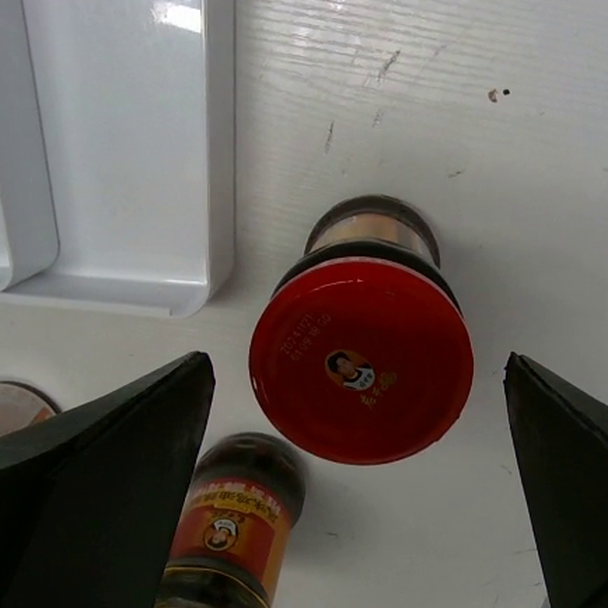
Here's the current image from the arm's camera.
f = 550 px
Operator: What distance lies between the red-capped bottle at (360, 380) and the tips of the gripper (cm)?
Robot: 1.2 cm
